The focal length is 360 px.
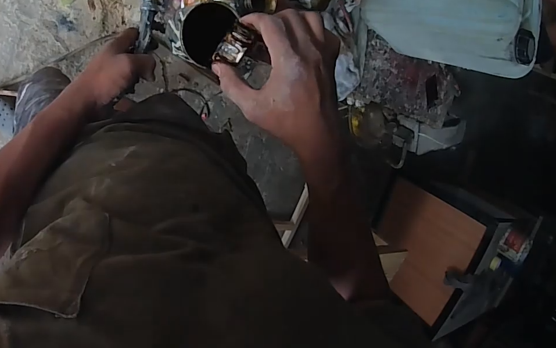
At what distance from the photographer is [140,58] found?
1.260 feet

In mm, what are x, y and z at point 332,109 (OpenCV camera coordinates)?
(56, -62, 350)

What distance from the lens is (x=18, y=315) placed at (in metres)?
0.153

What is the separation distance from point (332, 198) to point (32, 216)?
31.1cm

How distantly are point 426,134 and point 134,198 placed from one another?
1700 mm

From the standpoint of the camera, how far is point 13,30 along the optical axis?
879mm

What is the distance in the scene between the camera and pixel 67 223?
0.805 feet

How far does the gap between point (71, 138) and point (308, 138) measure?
0.866ft

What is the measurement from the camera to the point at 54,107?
0.325 m

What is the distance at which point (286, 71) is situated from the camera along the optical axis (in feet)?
1.036

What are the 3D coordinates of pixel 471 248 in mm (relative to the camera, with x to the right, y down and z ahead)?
(1165, 440, 1854)

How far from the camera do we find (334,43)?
14.47 inches

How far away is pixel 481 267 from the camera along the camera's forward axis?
1825 mm

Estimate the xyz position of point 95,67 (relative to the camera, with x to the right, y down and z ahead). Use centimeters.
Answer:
(-20.5, -12.2, 35.7)

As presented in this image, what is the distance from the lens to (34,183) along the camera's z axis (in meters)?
0.323
